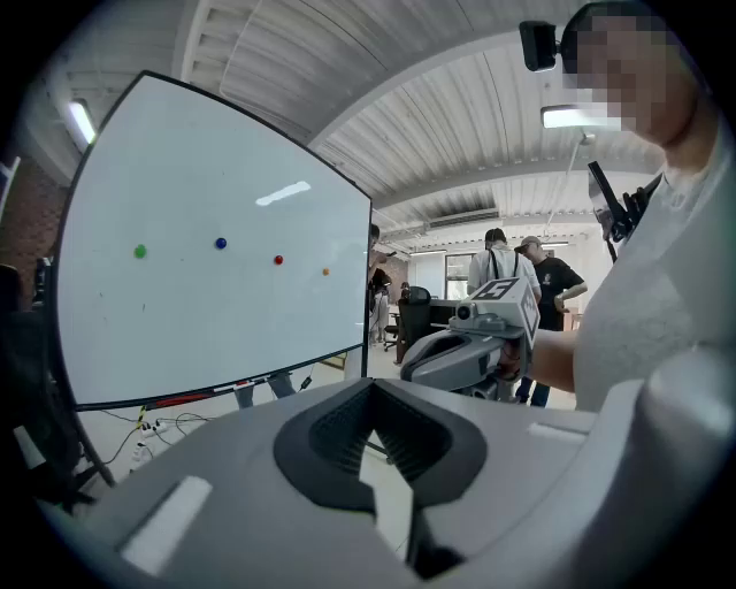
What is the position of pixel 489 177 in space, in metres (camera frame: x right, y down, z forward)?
(1.638, -1.584, 1.836)

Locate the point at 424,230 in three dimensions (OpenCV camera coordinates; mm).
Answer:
(1235, -1399, 3653)

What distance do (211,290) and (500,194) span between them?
369.4 centimetres

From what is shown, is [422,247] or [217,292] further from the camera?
[422,247]

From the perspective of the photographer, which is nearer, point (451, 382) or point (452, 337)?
point (451, 382)

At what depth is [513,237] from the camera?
375.9 cm

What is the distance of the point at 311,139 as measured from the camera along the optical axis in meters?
1.664

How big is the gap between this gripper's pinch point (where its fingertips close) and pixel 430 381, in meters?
0.057

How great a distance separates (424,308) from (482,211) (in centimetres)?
237.2

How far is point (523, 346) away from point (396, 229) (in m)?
4.417

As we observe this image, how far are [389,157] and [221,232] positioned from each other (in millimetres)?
2393

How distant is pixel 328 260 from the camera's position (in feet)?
2.511

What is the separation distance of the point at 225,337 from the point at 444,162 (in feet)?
9.286

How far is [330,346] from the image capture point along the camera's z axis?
797mm

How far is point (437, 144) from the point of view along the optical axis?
1631 millimetres

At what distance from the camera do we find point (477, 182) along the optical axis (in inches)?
77.14

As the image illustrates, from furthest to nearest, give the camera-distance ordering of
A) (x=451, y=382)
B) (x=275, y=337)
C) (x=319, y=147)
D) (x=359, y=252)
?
(x=319, y=147) > (x=359, y=252) > (x=275, y=337) > (x=451, y=382)

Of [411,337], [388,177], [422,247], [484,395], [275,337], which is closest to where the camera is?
[484,395]

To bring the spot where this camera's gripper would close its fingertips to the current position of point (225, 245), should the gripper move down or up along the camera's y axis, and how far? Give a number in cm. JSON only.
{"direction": "up", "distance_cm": 19.3}

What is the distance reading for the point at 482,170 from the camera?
1.868 metres

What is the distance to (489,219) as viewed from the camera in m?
2.609

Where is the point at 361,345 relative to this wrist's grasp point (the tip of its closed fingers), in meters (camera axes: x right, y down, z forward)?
(-0.055, 0.263, 0.906)

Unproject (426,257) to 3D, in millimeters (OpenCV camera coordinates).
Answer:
(1730, -1107, 5113)

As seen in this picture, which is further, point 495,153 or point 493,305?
point 495,153

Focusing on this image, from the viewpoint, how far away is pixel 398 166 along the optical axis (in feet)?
7.049

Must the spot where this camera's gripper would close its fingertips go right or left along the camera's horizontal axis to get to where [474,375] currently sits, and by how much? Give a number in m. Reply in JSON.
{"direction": "right", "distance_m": 0.091}

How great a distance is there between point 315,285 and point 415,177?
260.1 centimetres
